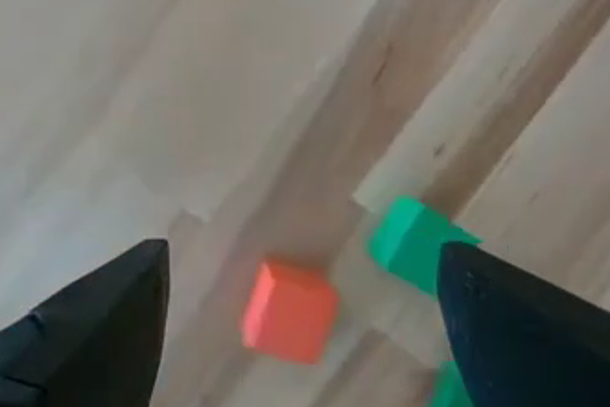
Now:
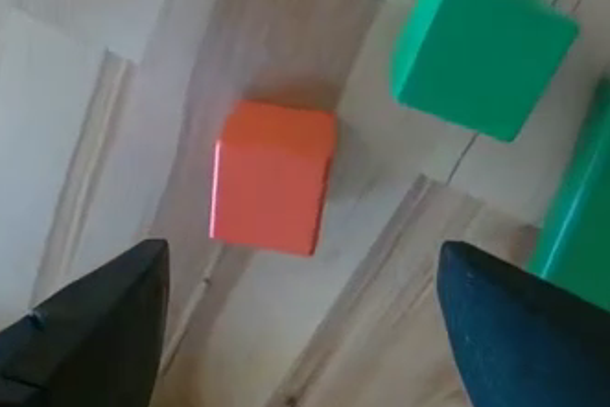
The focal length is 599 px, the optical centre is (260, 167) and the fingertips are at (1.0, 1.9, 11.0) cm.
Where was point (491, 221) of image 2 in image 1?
[410, 366]
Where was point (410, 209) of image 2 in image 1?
[360, 352]
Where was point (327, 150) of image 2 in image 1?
[332, 295]
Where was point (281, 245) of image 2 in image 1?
[293, 354]
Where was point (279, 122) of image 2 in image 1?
[293, 274]
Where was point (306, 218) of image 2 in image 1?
[315, 338]
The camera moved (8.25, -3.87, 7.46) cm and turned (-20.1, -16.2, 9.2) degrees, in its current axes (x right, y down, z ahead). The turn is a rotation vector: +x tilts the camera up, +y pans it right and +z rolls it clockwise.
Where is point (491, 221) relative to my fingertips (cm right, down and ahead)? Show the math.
Same point in image 1: (410, 366)
Lens distortion: small
With the camera's turn undone = (410, 366) rotated by (20.1, 16.2, -9.2) degrees = (614, 117)
Shift in x = 614 - 491 = 123 px
Pixels from centre = 614 - 260 = 354 px
Depth = (focal length · move right - pixels from centre · move ahead) / shift = (599 · 8.25 - 354 · 7.46) / 123 = (4941.75 - 2640.84) / 123 = 2300.91 / 123 = 18.7 cm
Right of the camera = (x - centre x) · depth / focal length = (491 - 260) · 18.7 / 599 = 7.2 cm
Down from the camera = (y - centre y) · depth / focal length = (221 - 167) · 18.7 / 599 = 1.7 cm
Offset = (right, down, depth) - fingertips = (7.2, 1.7, 18.7) - (1.0, 1.9, 11.0) = (6.2, -0.2, 7.7) cm
Between the fingers? no
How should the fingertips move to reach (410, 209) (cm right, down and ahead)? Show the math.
Same point in image 1: (360, 352)
Lens distortion: small
With the camera's turn undone = (360, 352) rotated by (20.1, 16.2, -9.2) degrees = (554, 109)
Shift in x = 554 - 410 = 144 px
Pixels from centre = 554 - 260 = 294 px
Depth = (focal length · move right - pixels from centre · move ahead) / shift = (599 · 8.25 - 294 · 7.46) / 144 = (4941.75 - 2193.24) / 144 = 2748.51 / 144 = 19.1 cm
Right of the camera = (x - centre x) · depth / focal length = (410 - 260) · 19.1 / 599 = 4.8 cm
Down from the camera = (y - centre y) · depth / focal length = (209 - 167) · 19.1 / 599 = 1.3 cm
Offset = (right, down, depth) - fingertips = (4.8, 1.3, 19.1) - (1.0, 1.9, 11.0) = (3.8, -0.6, 8.1) cm
Between the fingers? no
